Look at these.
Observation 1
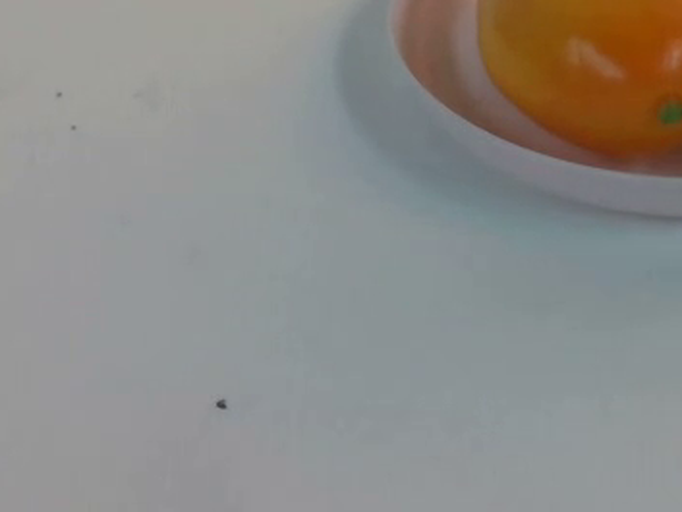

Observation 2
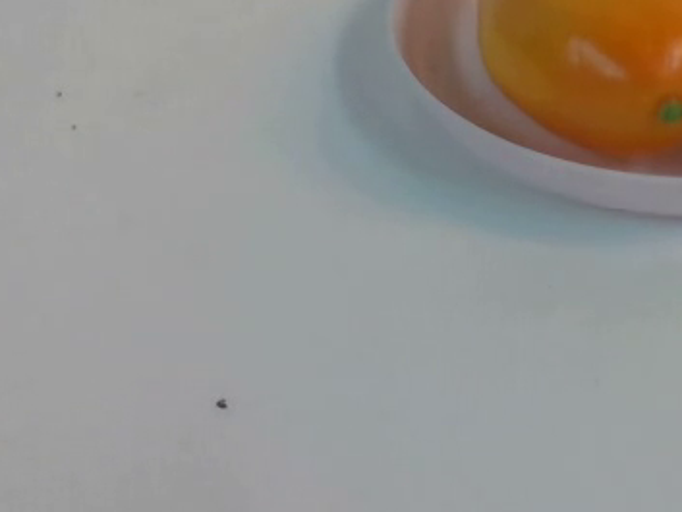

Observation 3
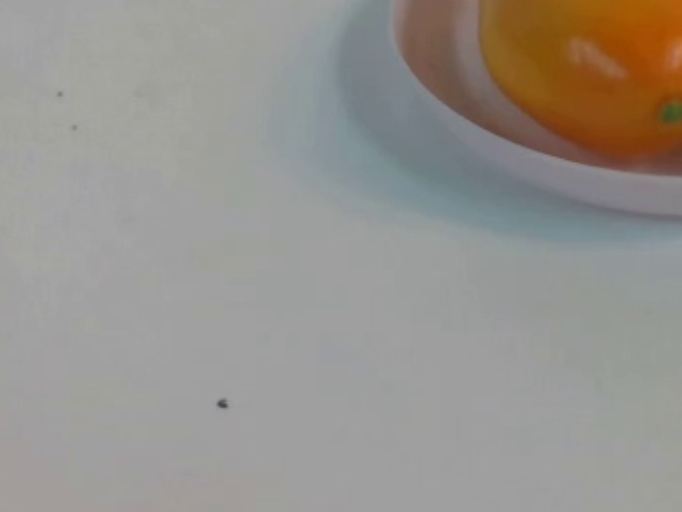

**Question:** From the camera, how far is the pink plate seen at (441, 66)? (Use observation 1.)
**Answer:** 368 mm

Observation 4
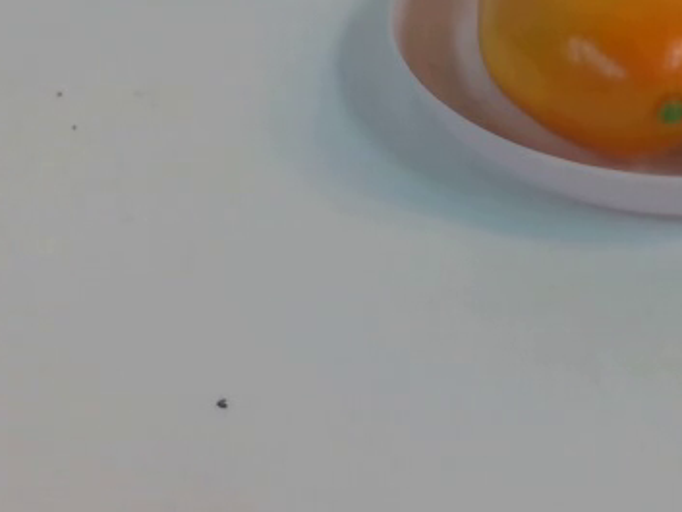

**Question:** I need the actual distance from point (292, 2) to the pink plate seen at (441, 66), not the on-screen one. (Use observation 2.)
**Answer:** 82 mm

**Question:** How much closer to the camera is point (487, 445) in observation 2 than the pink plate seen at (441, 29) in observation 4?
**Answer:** 112 mm

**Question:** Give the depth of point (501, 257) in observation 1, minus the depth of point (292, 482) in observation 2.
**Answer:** 46 mm

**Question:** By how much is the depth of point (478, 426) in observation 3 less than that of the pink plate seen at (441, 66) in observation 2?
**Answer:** 95 mm

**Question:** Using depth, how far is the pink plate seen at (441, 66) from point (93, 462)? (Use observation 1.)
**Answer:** 166 mm

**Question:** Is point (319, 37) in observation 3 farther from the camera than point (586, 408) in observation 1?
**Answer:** Yes

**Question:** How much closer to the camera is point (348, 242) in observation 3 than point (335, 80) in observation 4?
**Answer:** 60 mm

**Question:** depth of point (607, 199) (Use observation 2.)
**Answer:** 310 mm

